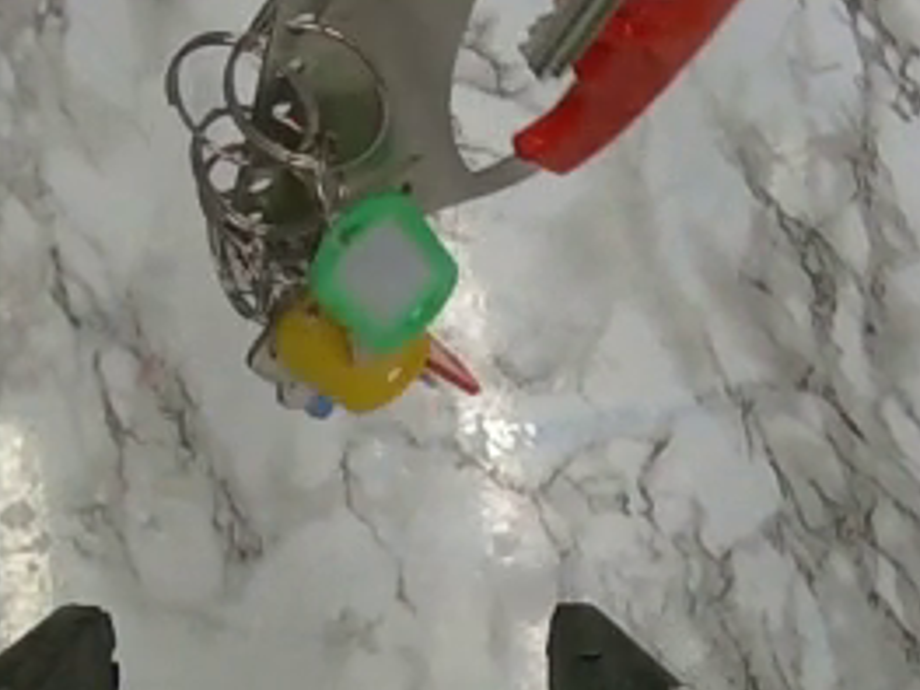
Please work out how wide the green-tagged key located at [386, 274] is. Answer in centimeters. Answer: 2.2 centimeters
